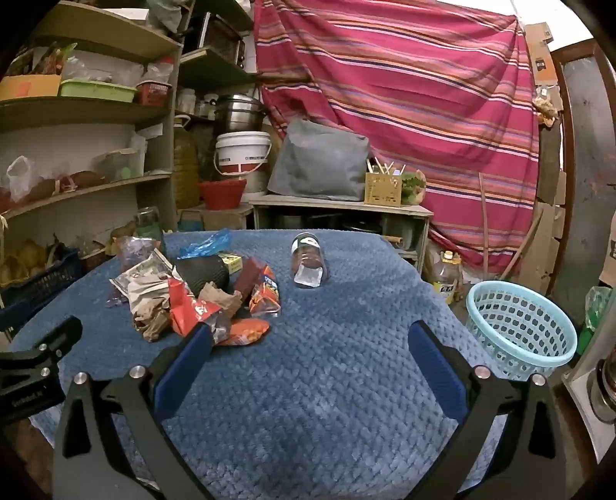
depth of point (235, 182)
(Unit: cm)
~97.0 cm.
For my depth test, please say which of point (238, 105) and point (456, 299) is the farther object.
Point (456, 299).
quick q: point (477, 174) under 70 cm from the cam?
No.
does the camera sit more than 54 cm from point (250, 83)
Yes.
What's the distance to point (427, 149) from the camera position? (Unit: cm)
~112.3 cm.
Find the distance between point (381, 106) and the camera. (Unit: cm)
~108.1 cm.
